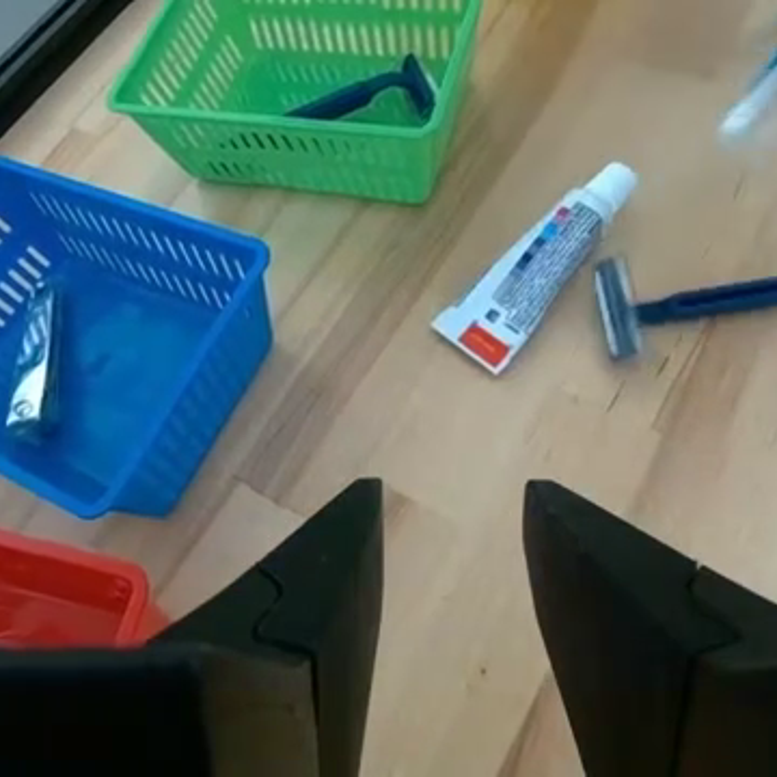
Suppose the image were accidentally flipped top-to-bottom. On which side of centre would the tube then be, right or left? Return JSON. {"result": "right"}
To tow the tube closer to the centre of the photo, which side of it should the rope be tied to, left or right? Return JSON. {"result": "left"}
